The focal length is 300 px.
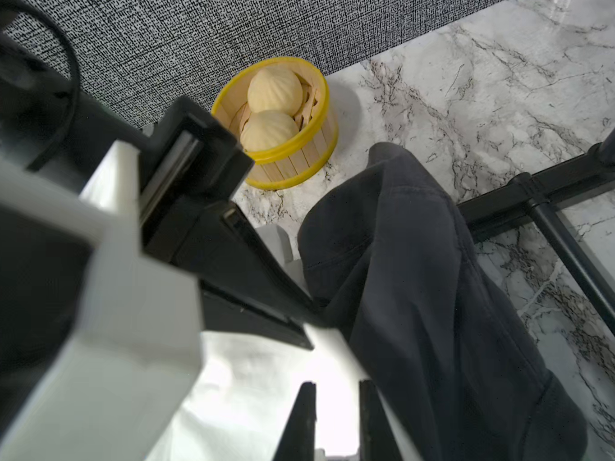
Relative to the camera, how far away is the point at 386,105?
0.430m

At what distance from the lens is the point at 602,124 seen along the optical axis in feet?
1.070

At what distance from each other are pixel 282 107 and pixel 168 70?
22.1 cm

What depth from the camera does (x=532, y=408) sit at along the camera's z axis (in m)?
0.150

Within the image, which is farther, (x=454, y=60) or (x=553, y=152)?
(x=454, y=60)

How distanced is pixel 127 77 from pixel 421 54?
0.451 metres

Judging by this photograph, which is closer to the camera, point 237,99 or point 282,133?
point 282,133

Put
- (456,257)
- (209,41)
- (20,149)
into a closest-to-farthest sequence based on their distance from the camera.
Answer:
(20,149) → (456,257) → (209,41)

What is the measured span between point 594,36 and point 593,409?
448 mm

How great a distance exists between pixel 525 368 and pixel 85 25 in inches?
23.31

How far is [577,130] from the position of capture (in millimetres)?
331

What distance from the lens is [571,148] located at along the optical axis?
325mm

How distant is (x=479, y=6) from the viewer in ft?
1.668

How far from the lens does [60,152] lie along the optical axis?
0.118 meters

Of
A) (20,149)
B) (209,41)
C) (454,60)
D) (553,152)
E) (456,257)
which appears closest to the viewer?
(20,149)

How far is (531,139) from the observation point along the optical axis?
34.4 cm

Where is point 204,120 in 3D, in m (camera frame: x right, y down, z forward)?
(-0.038, -0.039, 0.120)

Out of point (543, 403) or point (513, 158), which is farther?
point (513, 158)

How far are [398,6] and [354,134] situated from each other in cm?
23.8

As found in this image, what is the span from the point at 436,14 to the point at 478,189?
34.7 cm

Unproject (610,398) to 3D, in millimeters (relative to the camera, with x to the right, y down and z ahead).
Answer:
(255, 132, 228)

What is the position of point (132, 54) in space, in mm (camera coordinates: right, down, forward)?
(-251, -239, 468)

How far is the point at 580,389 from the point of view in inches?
9.31
